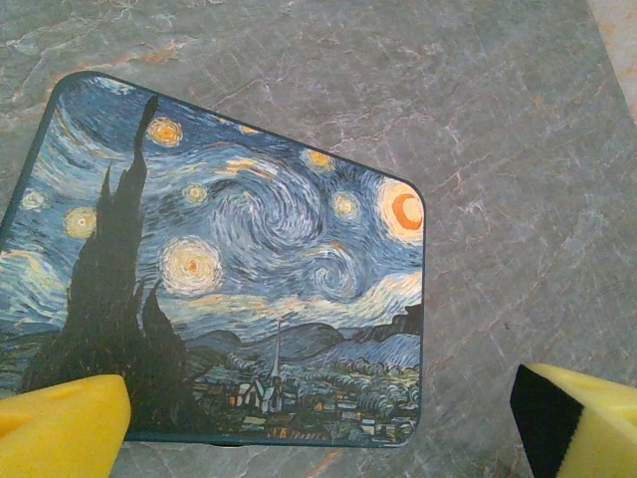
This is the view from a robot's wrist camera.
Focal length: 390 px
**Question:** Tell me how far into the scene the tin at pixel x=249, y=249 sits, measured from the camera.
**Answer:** Its depth is about 16.0 cm.

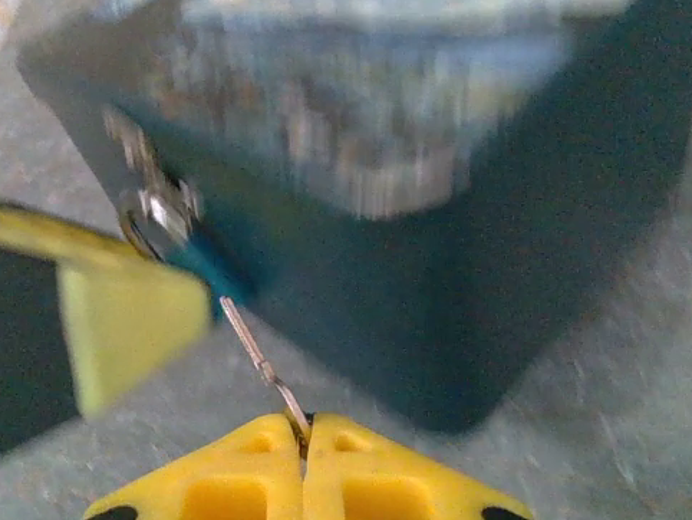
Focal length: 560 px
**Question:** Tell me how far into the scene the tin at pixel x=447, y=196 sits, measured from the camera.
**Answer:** Its depth is about 8.2 cm.

